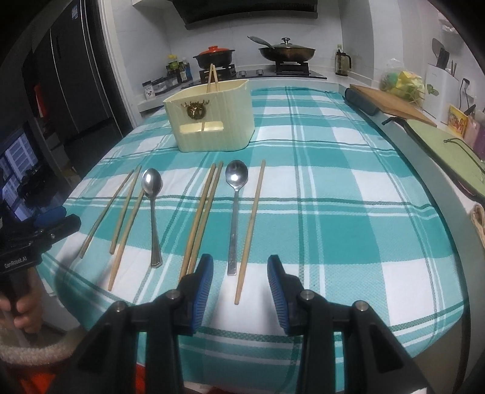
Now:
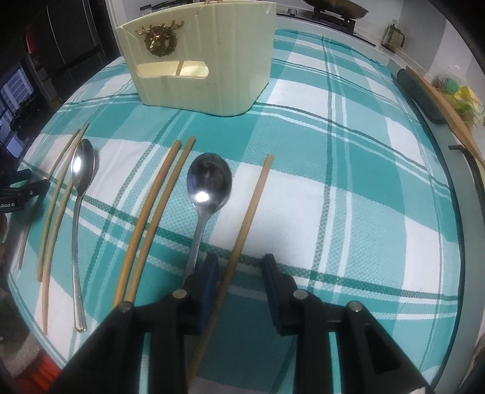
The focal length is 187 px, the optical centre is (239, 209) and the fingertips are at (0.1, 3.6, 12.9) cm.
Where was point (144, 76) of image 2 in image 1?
[185, 132]
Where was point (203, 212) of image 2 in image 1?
[237, 186]
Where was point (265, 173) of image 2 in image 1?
[262, 168]
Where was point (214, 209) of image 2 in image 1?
[242, 183]
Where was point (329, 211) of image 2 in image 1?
[299, 175]
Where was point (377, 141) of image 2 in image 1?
[326, 142]
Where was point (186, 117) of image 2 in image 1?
[213, 154]
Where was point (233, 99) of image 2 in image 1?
[239, 140]
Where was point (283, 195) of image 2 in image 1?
[273, 174]
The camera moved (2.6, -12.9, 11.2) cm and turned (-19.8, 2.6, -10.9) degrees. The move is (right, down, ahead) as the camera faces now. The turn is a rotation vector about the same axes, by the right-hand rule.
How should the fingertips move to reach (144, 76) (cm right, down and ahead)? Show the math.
In image 1: (185, 132)
Lens distortion: too large to triangulate
Depth by eye ≈ 15.3 cm
Right of the camera ≈ -10.9 cm
Down from the camera ≈ -15.3 cm
Offset = (right, down, depth) − fingertips = (-10.9, -15.3, 15.3) − (0.1, 3.6, 12.9) = (-11.0, -18.9, 2.4) cm
Would closing now pinch that exact spot? no
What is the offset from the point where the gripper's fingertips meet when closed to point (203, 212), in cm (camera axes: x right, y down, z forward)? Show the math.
In image 1: (237, 186)
Lens distortion: small
With the camera's turn undone = (237, 186) rotated by (19.8, -2.6, 10.9) degrees = (239, 114)
Shift in y = 114 − 212 = -98 px
Pixels from centre = 114 − 209 = -95 px
Depth = (focal length × move down − pixels from centre × move ahead) / shift = (187 × (-12.9) − (-95) × 11.2) / (-98) = (-2412.3 − (-1064)) / (-98) = -1348.3 / (-98) = 13.8 cm
Right of the camera = (x − centre x) × depth / focal length = (203 − 239) × 13.8 / 187 = -2.7 cm
Down from the camera = (y − centre y) × depth / focal length = (212 − 209) × 13.8 / 187 = 0.2 cm
Offset = (right, down, depth) − fingertips = (-2.7, 0.2, 13.8) − (0.1, 3.6, 12.9) = (-2.8, -3.4, 0.9) cm
Would closing now pinch that exact spot? no
